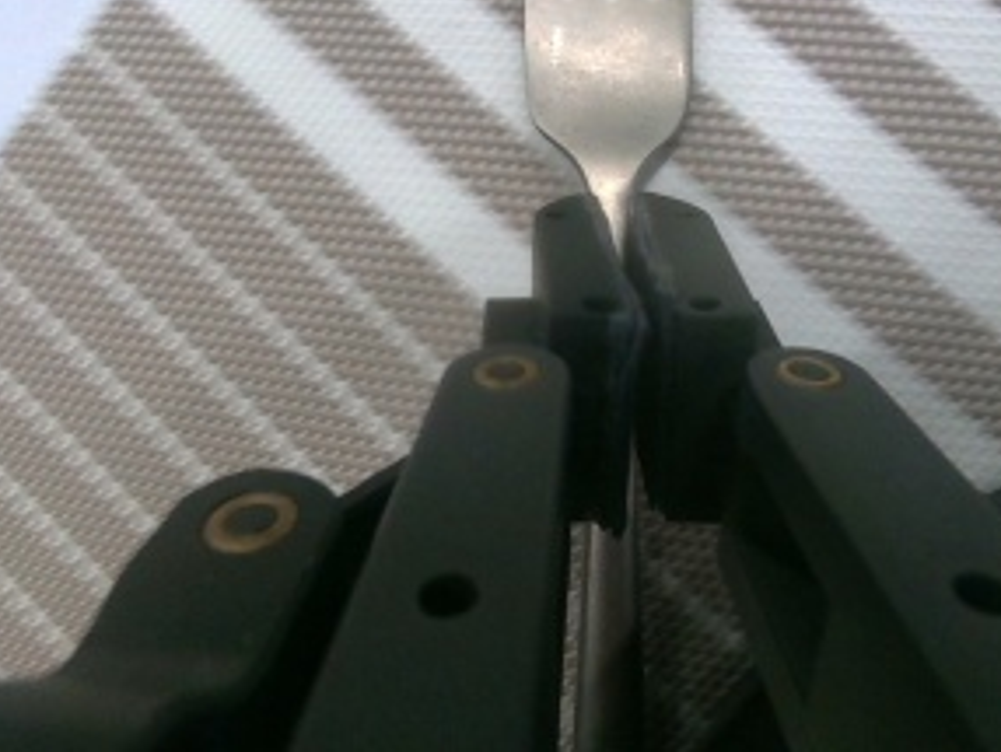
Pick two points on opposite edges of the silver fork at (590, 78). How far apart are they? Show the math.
Real size: about 2.3 cm
Opposite edges: (530, 78), (687, 78)
Size in the image = 687 - 530 = 157 px
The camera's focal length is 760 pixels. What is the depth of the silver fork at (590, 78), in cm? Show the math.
Depth = focal length * real size / size in the image = 760 * 2.3 / 157 = 11.1 cm
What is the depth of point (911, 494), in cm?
6.3
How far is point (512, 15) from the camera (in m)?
0.113
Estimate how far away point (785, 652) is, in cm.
7.3
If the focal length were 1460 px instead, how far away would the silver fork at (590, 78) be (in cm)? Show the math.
Depth = focal length * real size / size in the image = 1460 * 2.3 / 157 = 21.4 cm
